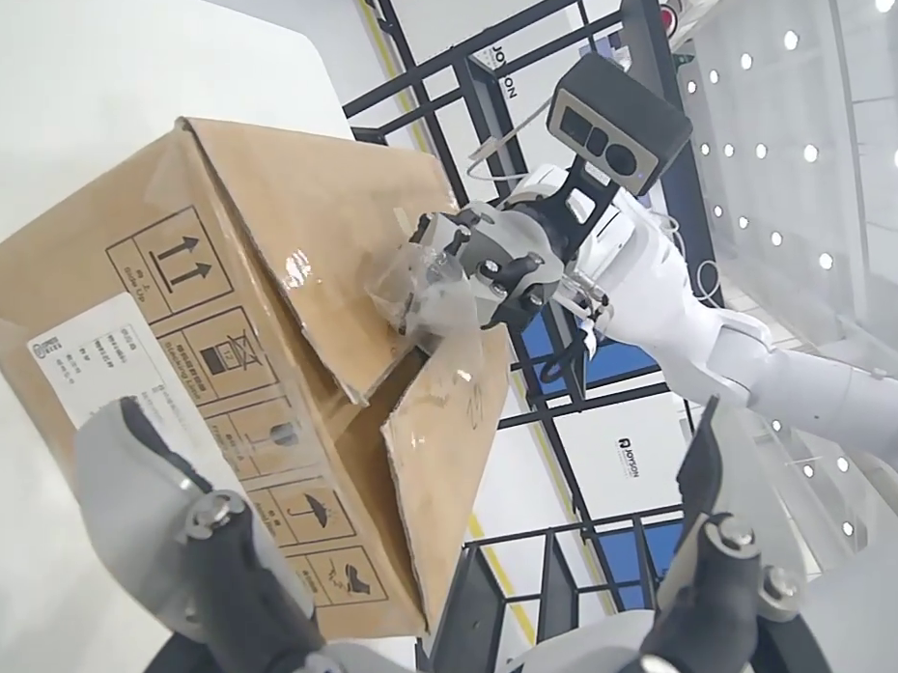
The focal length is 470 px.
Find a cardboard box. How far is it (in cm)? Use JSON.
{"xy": [201, 279], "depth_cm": 17.1}
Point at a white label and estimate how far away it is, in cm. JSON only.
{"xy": [102, 357], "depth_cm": 19.4}
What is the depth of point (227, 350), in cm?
18.1
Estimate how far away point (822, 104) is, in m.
4.047
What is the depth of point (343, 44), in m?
2.132
